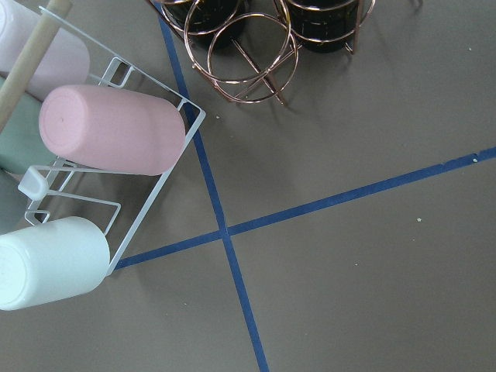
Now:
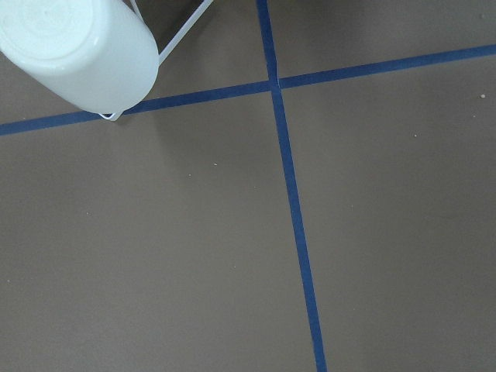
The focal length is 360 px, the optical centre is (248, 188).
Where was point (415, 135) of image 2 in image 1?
[356, 263]
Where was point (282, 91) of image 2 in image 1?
[231, 237]
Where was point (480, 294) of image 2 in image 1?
out of view
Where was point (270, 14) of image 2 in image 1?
[214, 176]
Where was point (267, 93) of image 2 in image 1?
[219, 240]
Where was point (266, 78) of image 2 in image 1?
[217, 228]
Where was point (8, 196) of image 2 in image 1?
[44, 337]
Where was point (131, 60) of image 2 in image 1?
[69, 278]
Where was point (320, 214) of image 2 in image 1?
[278, 342]
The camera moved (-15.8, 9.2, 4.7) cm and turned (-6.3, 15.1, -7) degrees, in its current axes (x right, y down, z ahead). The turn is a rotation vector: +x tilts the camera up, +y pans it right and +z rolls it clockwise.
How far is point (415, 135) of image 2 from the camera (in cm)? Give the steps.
In image 1: (356, 263)
Lens distortion: small
With the camera's turn undone = (356, 263) rotated by (6.3, -15.1, 7) degrees = (250, 226)
Parallax in x = 250 − 415 = -165 px
Pixels from centre = 250 − 248 = 2 px
Depth = (focal length × move right − pixels from centre × move ahead) ÷ parallax = (360 × (-15.8) − 2 × 4.7) ÷ (-165) = (-5688 − 9.4) ÷ (-165) = -5697.4 ÷ (-165) = 34.5 cm
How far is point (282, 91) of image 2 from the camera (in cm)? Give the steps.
In image 1: (231, 237)
Lens distortion: small
With the camera's turn undone = (231, 237) rotated by (6.3, -15.1, 7) degrees = (129, 190)
Parallax in x = 129 − 282 = -153 px
Pixels from centre = 129 − 248 = -119 px
Depth = (focal length × move right − pixels from centre × move ahead) ÷ parallax = (360 × (-15.8) − (-119) × 4.7) ÷ (-153) = (-5688 − (-559.3)) ÷ (-153) = -5128.7 ÷ (-153) = 33.5 cm
